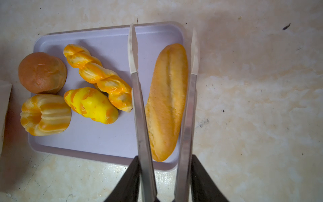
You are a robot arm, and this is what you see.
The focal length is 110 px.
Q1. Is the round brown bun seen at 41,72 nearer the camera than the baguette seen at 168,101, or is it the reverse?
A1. baguette

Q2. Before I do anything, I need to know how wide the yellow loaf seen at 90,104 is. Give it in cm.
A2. 5.6

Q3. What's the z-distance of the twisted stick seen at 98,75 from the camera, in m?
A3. 0.227

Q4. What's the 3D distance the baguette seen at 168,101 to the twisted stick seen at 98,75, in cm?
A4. 15.5

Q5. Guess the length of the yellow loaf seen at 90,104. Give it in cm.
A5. 11.7

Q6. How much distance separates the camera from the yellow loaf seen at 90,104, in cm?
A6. 21.8

